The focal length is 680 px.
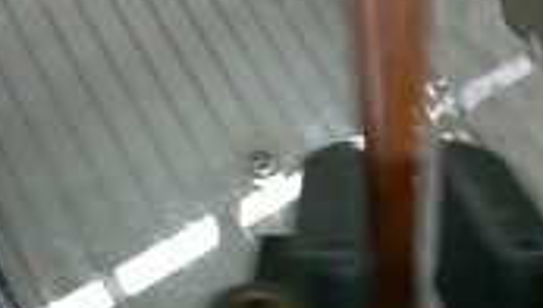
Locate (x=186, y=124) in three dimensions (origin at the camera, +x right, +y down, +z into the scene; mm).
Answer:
(-26, -9, 220)

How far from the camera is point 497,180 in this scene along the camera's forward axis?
8.8 cm

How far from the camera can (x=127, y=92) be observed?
22.0cm

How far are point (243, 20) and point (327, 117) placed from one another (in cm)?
4.5

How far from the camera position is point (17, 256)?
198mm

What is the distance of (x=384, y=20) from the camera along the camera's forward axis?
83 millimetres

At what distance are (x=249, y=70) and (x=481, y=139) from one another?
8.4 cm

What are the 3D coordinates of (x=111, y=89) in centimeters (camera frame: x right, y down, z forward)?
(-4.9, -2.0, 22.0)

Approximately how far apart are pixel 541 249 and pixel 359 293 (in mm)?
21

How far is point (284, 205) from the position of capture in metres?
0.215

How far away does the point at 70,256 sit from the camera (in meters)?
0.200

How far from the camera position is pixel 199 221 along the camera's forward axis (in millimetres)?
209

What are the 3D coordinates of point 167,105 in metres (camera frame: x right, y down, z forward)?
(-0.032, -0.015, 0.221)

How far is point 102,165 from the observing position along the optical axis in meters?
0.211

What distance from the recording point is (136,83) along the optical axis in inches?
8.73
